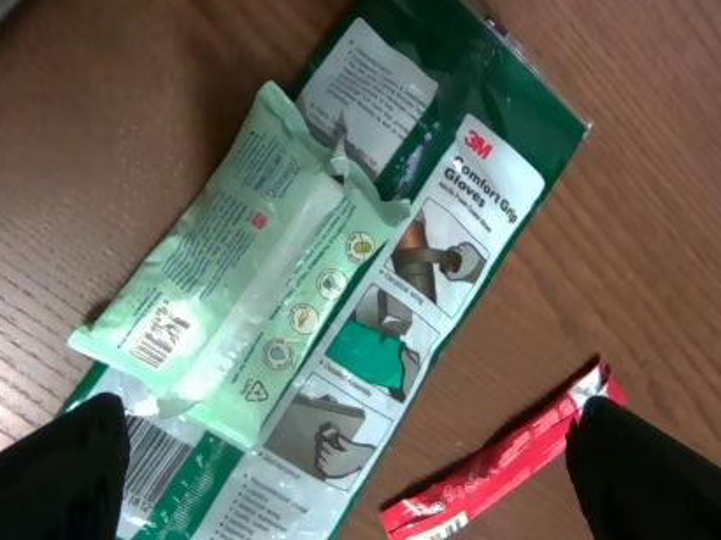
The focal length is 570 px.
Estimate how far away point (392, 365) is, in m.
0.26
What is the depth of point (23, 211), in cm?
22.4
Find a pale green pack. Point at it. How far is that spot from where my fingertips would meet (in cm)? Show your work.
Where the fingertips would meet: at (340, 426), depth ≈ 9.5 cm
Pale green pack: at (207, 328), depth ≈ 21.7 cm
Ahead = object depth − fingertip depth = 21.7 − 9.5 = 12.2 cm
Right of the fingertips ≈ -5.2 cm
Down from the fingertips ≈ 0.6 cm
Distance = √(ahead² + right² + down²) = √(12.2² + (-5.2)² + 0.6²) = 13.3 cm
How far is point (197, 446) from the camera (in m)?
0.24
